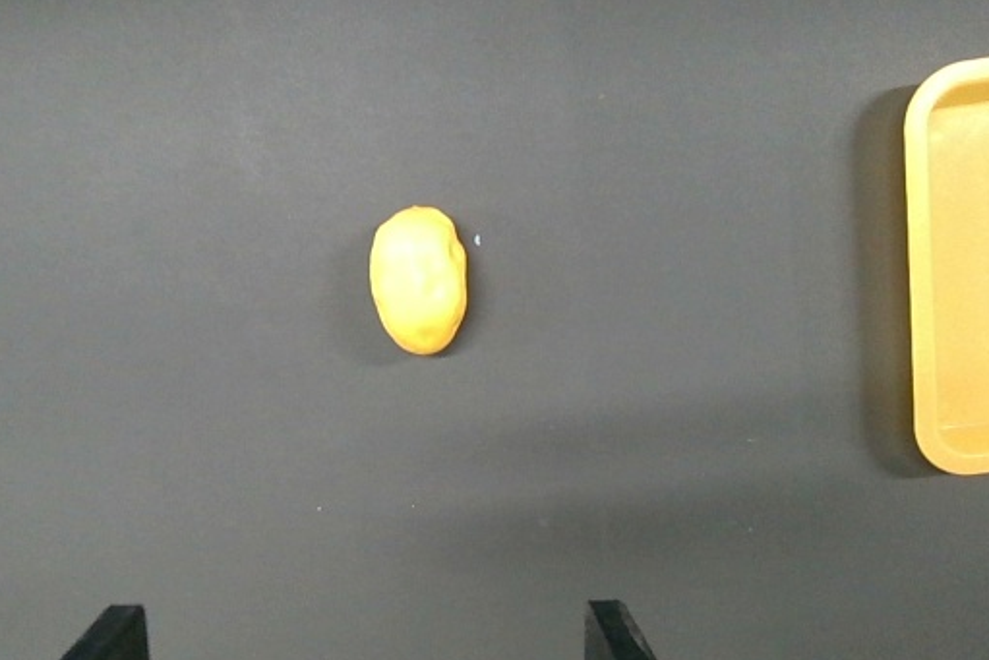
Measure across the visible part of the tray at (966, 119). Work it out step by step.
Physical size ≈ 26.3 cm
Opposite edges: (967, 60), (967, 473)
Size in the image = 473 - 60 = 413 px
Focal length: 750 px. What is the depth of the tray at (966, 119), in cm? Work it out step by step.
Depth = focal length × physical size / size in the image = 750 × 26.3 / 413 = 47.8 cm
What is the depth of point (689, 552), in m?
0.540
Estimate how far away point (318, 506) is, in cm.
54.2
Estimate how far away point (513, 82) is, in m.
0.491
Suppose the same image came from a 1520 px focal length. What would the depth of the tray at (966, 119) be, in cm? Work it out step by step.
Depth = focal length × physical size / size in the image = 1520 × 26.3 / 413 = 96.8 cm
